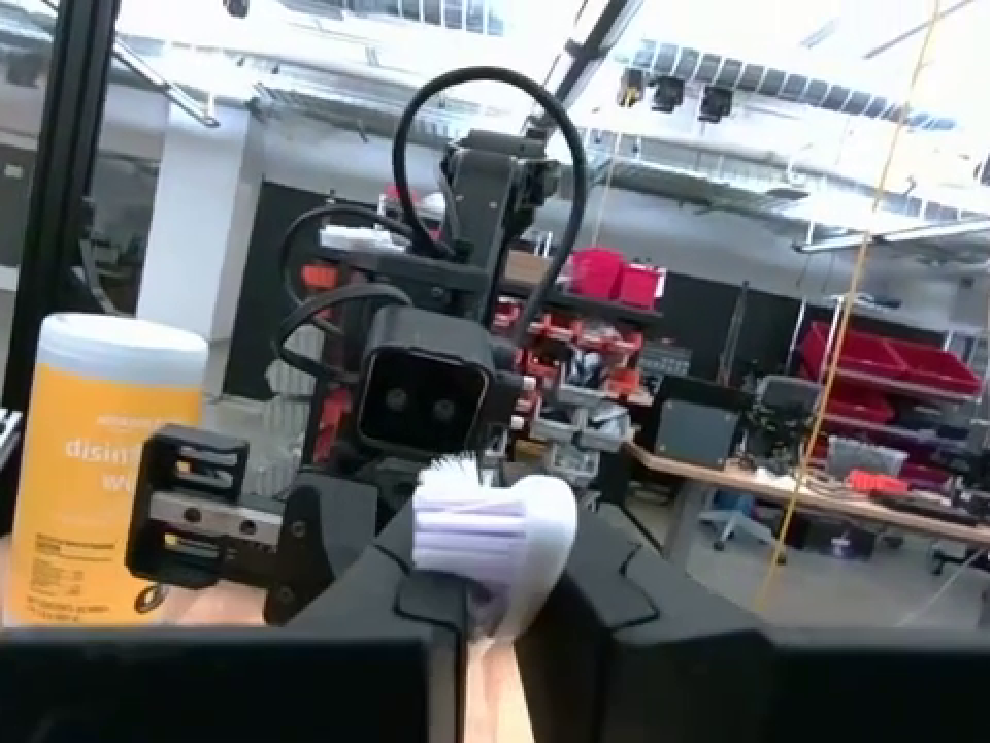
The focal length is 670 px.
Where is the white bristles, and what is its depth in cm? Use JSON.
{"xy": [479, 541], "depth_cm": 7.9}
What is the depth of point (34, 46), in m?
4.667
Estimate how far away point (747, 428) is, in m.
2.400
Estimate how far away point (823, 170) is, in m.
4.153
